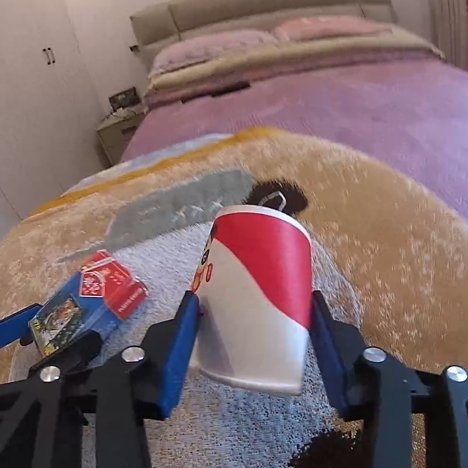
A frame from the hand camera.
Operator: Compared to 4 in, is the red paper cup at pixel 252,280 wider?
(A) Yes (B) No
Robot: (B)
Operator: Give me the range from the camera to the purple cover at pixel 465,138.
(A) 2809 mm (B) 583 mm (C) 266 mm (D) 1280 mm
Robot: (B)
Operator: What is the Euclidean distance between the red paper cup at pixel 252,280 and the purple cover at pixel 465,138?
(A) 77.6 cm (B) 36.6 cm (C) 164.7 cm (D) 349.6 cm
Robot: (A)
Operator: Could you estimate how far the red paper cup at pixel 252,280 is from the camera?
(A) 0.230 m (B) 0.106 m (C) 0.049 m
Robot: (B)
